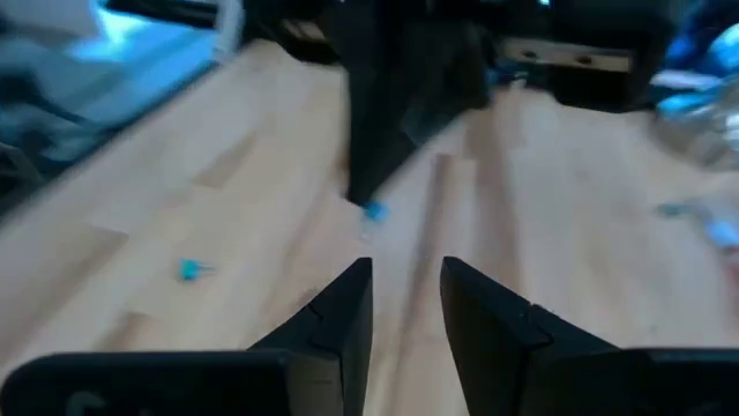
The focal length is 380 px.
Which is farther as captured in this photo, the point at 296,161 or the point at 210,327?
the point at 296,161

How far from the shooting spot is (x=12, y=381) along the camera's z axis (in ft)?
0.113

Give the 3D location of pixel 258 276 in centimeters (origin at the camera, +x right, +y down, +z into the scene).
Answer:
(-8.6, 5.0, 27.2)

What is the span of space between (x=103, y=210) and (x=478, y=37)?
31.3cm

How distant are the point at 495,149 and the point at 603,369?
1.338ft

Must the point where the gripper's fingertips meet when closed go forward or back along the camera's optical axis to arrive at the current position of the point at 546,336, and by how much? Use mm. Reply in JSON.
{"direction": "back", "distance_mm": 48}

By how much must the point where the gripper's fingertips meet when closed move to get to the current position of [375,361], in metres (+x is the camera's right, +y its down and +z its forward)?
(-0.011, 0.078, 0.126)

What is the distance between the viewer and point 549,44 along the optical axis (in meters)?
0.146

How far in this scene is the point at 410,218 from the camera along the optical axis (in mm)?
331

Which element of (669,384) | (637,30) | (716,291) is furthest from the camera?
(716,291)

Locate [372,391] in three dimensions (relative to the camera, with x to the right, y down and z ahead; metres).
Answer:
(-0.002, 0.109, 0.221)

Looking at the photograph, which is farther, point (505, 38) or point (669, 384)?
point (505, 38)

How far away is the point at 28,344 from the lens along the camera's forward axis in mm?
221

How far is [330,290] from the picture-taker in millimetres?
81

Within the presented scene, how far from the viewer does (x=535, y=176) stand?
395 mm

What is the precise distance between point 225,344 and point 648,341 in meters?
0.290

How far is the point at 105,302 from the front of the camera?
246 millimetres

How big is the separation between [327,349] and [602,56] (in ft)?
0.494

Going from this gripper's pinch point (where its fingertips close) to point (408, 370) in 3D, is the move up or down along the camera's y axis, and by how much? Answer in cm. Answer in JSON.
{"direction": "down", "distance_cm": 8.3}

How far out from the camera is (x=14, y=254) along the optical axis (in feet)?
0.869

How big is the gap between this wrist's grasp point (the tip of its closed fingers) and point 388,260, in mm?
187

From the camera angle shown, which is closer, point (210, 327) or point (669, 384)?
point (669, 384)

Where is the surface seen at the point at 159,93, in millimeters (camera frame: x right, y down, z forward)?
(-258, -137, 441)

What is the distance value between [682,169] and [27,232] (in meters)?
0.645

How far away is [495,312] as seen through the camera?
2.76 inches

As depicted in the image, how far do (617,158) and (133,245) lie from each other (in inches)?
19.70

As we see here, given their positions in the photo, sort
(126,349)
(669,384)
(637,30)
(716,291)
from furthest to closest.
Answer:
(716,291), (126,349), (637,30), (669,384)
